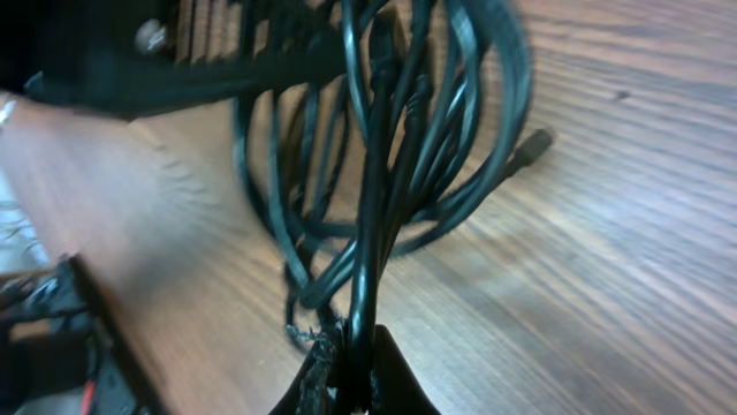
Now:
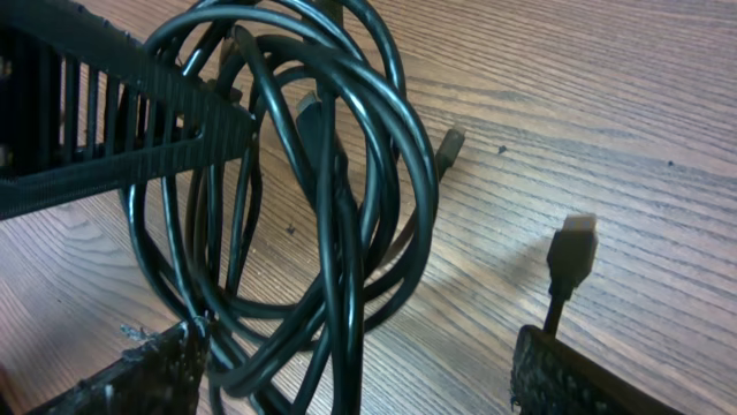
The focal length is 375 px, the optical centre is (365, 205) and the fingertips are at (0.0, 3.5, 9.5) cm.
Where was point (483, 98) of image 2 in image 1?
[603, 35]
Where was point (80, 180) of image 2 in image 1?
[211, 77]
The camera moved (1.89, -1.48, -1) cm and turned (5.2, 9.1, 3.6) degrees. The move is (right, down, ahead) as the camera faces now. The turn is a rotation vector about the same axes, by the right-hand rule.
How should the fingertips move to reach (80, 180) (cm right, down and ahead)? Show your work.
Match in image 1: (211, 77)
Lens distortion: small
With the camera's turn undone = (211, 77) rotated by (-5.2, -9.1, -3.6) degrees = (134, 117)
Shift in y = 117 - 180 = -63 px
Pixels from centre = 117 - 205 = -88 px
Depth = (focal length * move down - pixels from centre * move ahead) / shift = (375 * (-1.48) - (-88) * (-1)) / (-63) = (-555 - 88) / (-63) = -643 / (-63) = 10.2 cm
Right of the camera = (x - centre x) * depth / focal length = (80 - 365) * 10.2 / 375 = -7.8 cm
Down from the camera = (y - centre y) * depth / focal length = (180 - 205) * 10.2 / 375 = -0.7 cm
From the fingertips = (right, down, depth) - fingertips = (-7.8, -0.7, 10.2) - (0.0, 3.5, 9.5) = (-7.8, -4.2, 0.7) cm
Between the fingers? no
